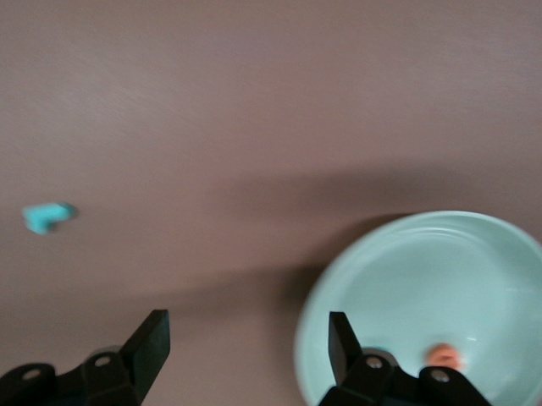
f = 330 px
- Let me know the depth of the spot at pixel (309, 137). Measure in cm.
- That's 22.6 centimetres.
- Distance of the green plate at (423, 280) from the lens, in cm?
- Depth: 24.5 centimetres.
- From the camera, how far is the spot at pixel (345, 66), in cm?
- About 21.9 centimetres from the camera.
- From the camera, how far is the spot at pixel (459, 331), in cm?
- About 25.7 centimetres.
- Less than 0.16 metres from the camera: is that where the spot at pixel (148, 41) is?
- no
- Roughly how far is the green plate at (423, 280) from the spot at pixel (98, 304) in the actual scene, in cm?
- Around 24.3 centimetres, point to point.
